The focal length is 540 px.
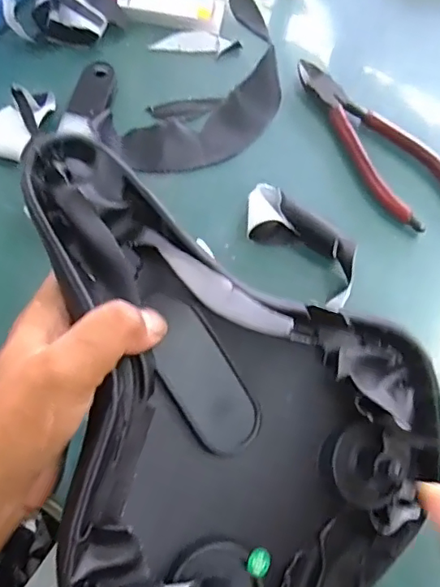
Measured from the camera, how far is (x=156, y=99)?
400 millimetres

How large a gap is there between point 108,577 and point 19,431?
0.067 m

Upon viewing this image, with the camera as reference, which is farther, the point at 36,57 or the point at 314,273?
the point at 36,57

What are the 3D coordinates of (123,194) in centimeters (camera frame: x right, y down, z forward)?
(-4.3, -4.4, 24.4)

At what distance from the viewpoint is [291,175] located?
0.380m

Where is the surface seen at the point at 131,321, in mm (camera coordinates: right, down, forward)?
(-34, 11, 210)

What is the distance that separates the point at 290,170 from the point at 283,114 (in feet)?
0.148

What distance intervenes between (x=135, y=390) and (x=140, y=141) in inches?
8.33

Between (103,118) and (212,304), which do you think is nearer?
(212,304)

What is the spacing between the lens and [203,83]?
1.351 feet

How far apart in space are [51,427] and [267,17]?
1.205 feet

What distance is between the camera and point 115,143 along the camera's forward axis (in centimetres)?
37.6

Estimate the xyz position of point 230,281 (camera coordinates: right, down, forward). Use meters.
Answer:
(0.004, -0.005, 0.232)

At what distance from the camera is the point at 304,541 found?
25.2 centimetres

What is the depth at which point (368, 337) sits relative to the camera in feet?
0.828

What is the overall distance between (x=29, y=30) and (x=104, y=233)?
0.881 feet

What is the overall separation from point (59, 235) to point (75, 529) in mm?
118

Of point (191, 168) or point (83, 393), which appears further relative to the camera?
point (191, 168)

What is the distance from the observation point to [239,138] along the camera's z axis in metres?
0.388

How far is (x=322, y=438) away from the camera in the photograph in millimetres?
255

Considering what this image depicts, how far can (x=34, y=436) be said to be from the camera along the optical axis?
0.642ft

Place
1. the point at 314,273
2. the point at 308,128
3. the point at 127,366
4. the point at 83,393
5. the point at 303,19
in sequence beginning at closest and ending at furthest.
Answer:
the point at 83,393 < the point at 127,366 < the point at 314,273 < the point at 308,128 < the point at 303,19

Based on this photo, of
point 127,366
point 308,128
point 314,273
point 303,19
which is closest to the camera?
point 127,366
